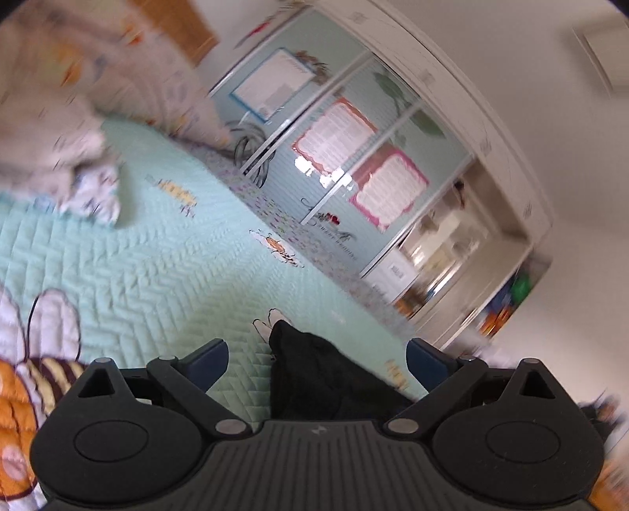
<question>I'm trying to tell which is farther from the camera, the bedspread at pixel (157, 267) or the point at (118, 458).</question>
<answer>The bedspread at pixel (157, 267)</answer>
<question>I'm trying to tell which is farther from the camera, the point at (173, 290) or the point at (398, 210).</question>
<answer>The point at (398, 210)</answer>
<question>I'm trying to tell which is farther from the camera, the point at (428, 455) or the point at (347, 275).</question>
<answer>The point at (347, 275)</answer>
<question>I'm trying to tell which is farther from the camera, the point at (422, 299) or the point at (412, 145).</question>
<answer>The point at (422, 299)</answer>
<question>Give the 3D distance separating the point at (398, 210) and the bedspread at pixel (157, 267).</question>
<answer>Around 2441 mm</answer>
